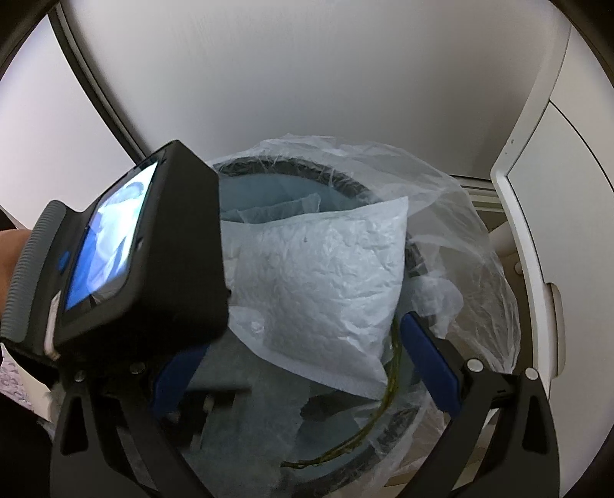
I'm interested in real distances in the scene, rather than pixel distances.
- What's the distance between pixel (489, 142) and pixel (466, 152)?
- Estimated: 5.8 centimeters.
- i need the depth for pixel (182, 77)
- Its depth is about 23.5 centimeters.
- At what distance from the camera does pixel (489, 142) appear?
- Depth: 30.9 centimeters.
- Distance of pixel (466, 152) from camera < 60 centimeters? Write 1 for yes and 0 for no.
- 1
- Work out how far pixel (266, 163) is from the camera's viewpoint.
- It's 16.6 centimeters away.
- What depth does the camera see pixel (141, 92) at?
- Estimated at 23.8 centimeters.
